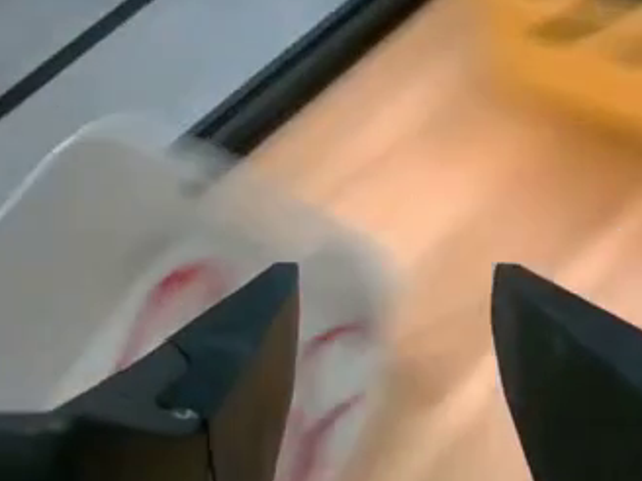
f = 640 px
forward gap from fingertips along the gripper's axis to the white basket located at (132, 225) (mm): 145
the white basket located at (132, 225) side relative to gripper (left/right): left
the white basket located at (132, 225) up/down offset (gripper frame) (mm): down 52
